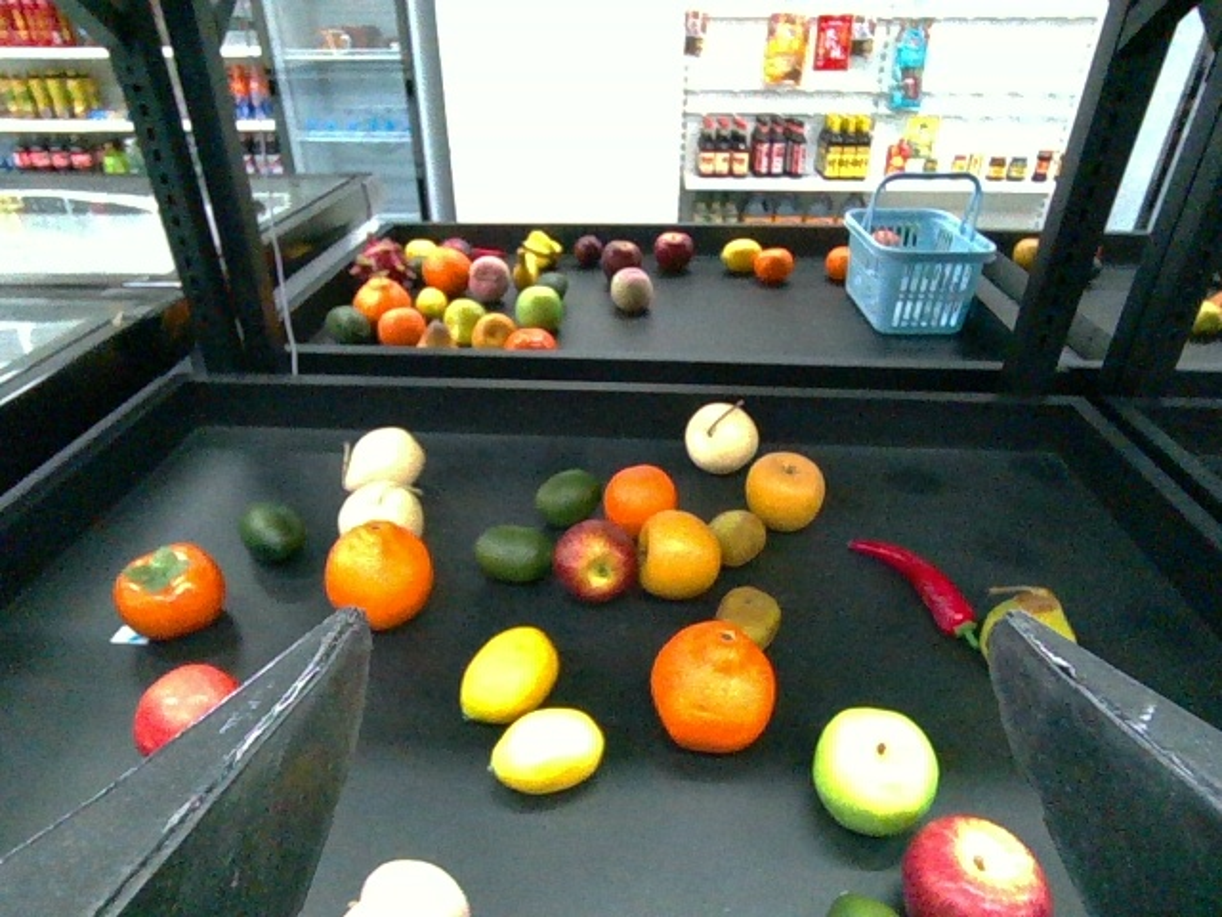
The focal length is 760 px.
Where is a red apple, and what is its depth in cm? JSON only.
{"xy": [965, 868], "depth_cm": 45.0}
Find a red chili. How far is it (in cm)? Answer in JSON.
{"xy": [940, 593], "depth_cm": 72.1}
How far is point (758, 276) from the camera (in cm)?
172.9
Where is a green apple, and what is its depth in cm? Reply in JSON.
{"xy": [875, 763], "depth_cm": 51.8}
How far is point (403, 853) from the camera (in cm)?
52.8
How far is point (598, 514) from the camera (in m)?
0.877
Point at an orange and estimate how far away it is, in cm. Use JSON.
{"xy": [711, 679], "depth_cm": 56.0}
